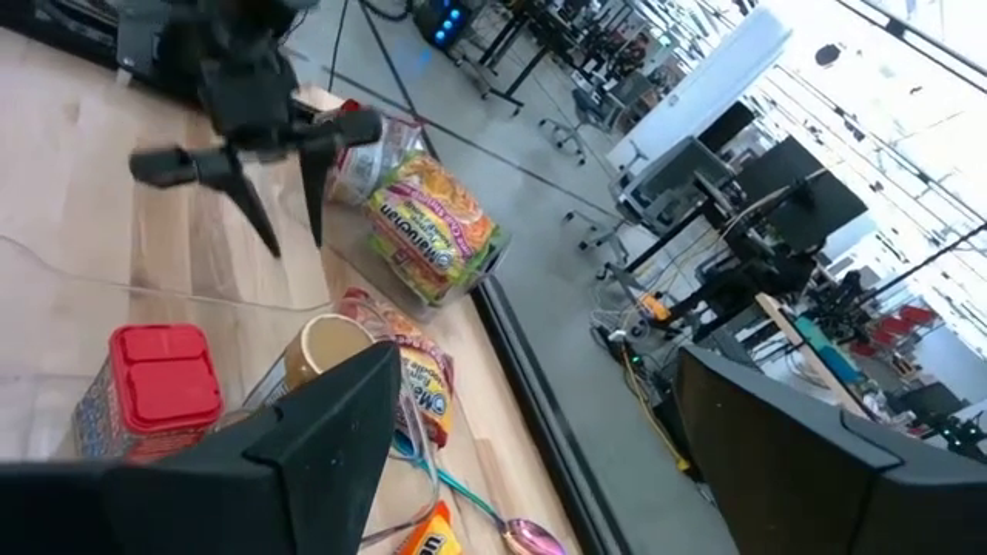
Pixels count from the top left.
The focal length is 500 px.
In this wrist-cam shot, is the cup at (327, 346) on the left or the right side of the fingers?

left

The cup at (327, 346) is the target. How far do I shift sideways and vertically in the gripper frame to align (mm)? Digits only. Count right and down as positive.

[-120, 100]

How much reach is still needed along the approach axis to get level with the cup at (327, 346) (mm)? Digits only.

196

